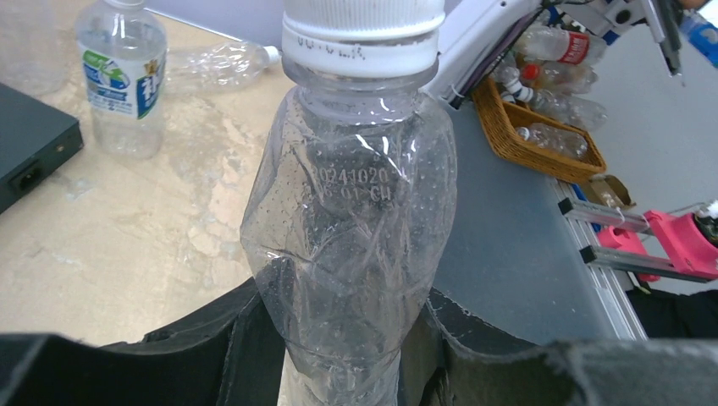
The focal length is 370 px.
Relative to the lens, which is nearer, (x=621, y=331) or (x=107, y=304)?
(x=107, y=304)

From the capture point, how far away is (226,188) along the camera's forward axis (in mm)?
461

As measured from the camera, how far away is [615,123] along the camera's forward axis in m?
2.610

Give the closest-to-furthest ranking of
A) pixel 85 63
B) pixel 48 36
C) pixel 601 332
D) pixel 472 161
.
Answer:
pixel 85 63 < pixel 48 36 < pixel 601 332 < pixel 472 161

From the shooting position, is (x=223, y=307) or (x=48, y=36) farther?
(x=48, y=36)

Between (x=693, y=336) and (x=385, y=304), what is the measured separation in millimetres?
1017

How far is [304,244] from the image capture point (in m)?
0.084

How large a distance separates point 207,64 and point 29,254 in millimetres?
326

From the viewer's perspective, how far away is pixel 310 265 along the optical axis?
0.084m

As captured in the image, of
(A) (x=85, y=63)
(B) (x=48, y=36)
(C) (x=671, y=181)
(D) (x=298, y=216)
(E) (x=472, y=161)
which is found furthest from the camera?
(C) (x=671, y=181)

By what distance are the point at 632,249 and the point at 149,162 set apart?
0.941m

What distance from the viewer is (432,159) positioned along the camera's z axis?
0.279ft

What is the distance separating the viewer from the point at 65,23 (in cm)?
49.8

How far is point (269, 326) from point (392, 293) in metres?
0.039

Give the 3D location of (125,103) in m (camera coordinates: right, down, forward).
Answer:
(-0.236, -0.100, 0.359)

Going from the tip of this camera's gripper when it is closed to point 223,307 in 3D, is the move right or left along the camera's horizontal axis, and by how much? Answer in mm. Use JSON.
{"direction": "left", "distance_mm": 28}

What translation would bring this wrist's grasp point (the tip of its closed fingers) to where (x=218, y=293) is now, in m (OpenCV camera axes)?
(-0.147, 0.070, 0.238)

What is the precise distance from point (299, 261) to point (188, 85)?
1.723 ft

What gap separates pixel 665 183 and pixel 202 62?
2.772 metres

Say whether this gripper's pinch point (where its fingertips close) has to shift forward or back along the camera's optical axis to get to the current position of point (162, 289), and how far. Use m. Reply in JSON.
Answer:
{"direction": "forward", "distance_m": 0.216}

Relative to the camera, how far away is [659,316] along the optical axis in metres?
0.799

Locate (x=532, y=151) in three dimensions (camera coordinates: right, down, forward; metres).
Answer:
(0.348, -0.109, 0.751)

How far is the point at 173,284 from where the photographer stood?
37.1 centimetres

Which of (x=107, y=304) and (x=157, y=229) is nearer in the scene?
(x=107, y=304)

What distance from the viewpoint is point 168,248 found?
389 millimetres

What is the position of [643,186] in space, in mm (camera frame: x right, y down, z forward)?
(1853, -120, 2389)

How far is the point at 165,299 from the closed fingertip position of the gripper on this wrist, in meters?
0.293
